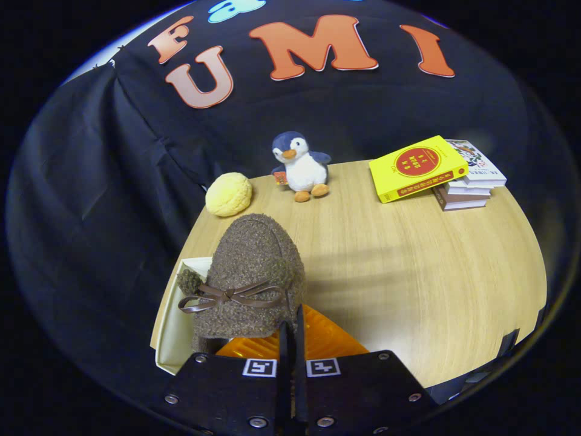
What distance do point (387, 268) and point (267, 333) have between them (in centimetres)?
34.5

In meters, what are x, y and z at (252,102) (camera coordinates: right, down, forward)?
(-0.142, -0.489, 0.607)

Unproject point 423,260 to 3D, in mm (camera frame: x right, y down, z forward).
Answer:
(279, 100, 342)

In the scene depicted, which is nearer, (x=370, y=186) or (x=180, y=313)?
(x=180, y=313)

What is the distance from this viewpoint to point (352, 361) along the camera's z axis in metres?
0.060

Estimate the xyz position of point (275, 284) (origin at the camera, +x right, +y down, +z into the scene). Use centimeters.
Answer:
(-1.0, 5.1, 12.5)

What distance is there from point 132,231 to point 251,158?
27.37 inches

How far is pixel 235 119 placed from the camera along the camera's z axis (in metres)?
0.680

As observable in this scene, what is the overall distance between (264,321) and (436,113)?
0.793 meters

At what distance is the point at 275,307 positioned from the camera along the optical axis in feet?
0.365

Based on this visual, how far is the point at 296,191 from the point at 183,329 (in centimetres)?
50.3

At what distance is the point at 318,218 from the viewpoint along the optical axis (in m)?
0.522

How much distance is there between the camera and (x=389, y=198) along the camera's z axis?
46.5cm

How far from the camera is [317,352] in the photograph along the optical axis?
0.253ft

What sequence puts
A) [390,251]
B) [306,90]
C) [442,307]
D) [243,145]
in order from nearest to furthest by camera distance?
[442,307] → [390,251] → [306,90] → [243,145]

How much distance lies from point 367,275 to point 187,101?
3.157 feet

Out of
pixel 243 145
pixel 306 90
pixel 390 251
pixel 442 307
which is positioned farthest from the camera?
pixel 243 145

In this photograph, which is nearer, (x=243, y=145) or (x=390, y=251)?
(x=390, y=251)

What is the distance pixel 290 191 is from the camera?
0.640 metres

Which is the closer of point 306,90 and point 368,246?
point 368,246

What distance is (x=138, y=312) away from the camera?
2.039 ft

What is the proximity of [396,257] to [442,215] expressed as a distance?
190 millimetres

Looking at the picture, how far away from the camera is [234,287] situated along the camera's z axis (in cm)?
12.1
